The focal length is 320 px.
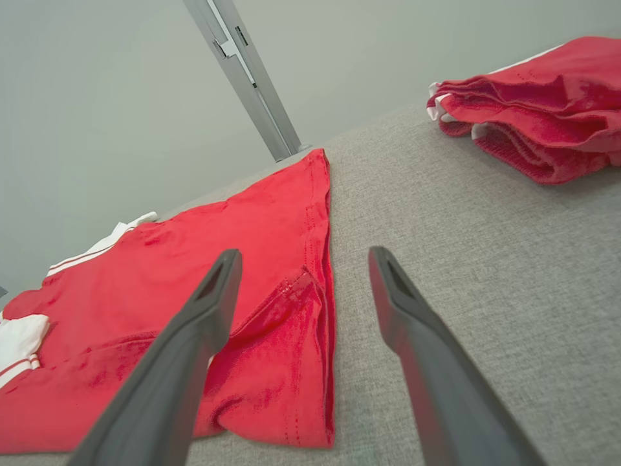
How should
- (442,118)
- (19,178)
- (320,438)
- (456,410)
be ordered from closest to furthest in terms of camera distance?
(456,410), (320,438), (442,118), (19,178)

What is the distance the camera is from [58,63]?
58.1 centimetres

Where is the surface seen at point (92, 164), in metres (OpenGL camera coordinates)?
(-0.511, 0.160, -0.711)

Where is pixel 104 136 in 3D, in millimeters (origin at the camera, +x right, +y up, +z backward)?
(-460, 215, -676)

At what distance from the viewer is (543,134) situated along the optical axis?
161mm

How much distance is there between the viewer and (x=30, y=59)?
570mm

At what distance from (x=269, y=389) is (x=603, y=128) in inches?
7.77

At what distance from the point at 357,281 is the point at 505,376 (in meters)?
0.09

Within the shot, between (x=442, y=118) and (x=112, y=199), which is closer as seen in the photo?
(x=442, y=118)

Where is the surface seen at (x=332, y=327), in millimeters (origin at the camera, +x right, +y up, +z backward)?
(12, -52, -175)

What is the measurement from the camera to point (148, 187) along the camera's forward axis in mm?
757

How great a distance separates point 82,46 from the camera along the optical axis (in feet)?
1.86

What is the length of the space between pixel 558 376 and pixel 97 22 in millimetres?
784

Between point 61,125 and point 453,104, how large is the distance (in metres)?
0.78

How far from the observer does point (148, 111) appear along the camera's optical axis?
2.143ft

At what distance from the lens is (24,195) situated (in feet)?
2.43

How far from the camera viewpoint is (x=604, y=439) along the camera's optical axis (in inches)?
4.26

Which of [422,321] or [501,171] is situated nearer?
[422,321]

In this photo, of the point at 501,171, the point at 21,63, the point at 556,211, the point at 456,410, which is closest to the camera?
the point at 456,410

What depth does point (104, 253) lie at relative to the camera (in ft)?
1.27

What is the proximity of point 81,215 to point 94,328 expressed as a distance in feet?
2.21

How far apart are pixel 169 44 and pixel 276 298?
620 millimetres

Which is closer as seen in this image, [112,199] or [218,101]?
[218,101]
